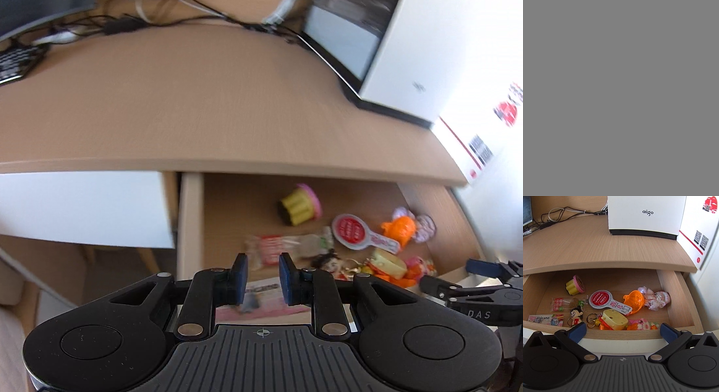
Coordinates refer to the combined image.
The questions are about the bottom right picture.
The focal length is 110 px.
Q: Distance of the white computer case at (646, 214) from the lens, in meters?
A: Approx. 0.240 meters
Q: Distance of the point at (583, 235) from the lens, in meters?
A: Approx. 0.305 meters
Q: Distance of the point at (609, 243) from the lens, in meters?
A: Approx. 0.257 meters
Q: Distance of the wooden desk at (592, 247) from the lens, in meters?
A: Approx. 0.247 meters
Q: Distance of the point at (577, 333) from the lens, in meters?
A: Approx. 0.102 meters
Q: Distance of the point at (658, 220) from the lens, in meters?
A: Approx. 0.249 meters
